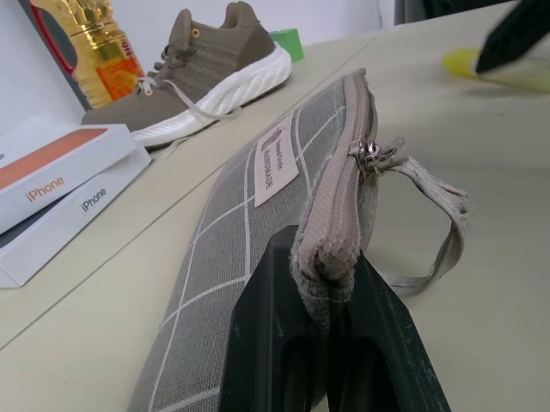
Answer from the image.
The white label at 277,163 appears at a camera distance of 5.7 inches.
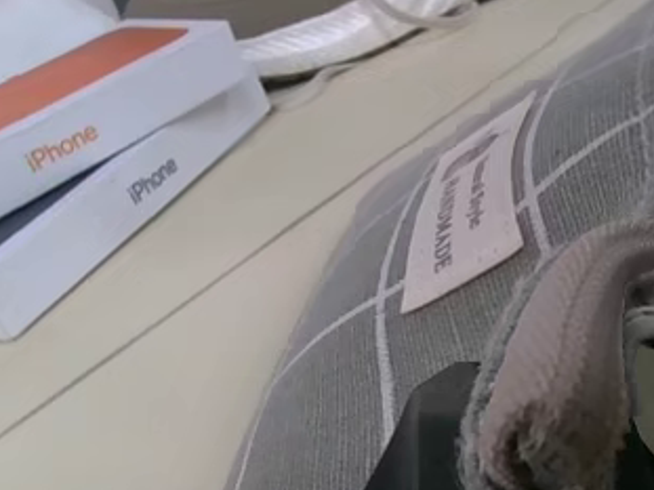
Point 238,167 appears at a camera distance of 14.6 inches.
